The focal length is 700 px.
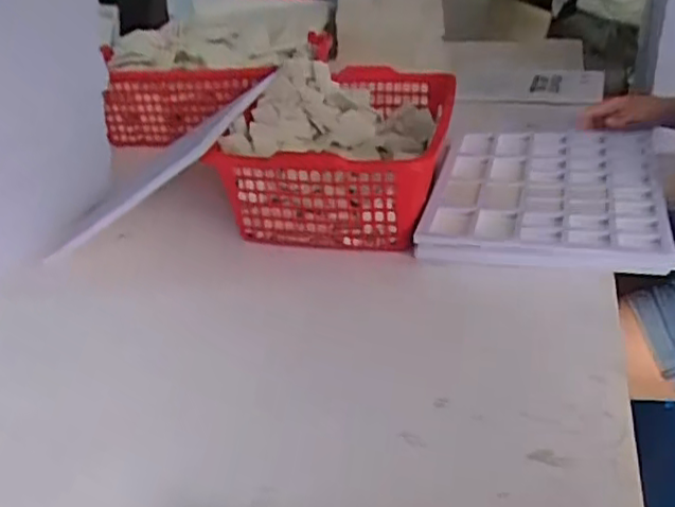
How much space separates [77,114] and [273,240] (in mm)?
394

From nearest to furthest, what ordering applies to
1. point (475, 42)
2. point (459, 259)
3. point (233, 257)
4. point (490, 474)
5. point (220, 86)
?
point (490, 474) < point (459, 259) < point (233, 257) < point (220, 86) < point (475, 42)

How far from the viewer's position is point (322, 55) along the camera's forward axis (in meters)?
1.78

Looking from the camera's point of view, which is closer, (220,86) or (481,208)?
(481,208)

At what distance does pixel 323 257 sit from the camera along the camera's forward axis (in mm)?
1079

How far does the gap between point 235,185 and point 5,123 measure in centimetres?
42.6

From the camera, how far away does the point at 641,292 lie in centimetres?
98.6

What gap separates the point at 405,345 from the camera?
103.8 cm

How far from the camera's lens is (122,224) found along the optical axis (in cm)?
109.6

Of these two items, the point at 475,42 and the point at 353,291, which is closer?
the point at 353,291

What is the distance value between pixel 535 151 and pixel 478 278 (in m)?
0.30

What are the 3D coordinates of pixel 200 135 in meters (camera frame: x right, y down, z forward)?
(-0.294, -0.254, 1.506)

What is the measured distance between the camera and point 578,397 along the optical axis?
75.3cm

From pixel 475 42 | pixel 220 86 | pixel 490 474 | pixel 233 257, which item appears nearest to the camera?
pixel 490 474

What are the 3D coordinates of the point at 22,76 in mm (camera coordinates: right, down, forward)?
(-496, -278, 1106)

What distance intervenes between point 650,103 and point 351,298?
57.0 cm

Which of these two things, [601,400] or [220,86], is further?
[220,86]

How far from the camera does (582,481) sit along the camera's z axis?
65.6 cm

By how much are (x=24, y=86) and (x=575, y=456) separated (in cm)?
96.8

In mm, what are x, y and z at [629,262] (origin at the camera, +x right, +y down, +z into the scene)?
(386, 12, 925)

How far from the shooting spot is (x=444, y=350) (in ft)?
3.34

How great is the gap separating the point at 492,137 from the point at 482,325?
39.8cm

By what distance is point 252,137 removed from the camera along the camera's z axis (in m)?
1.09
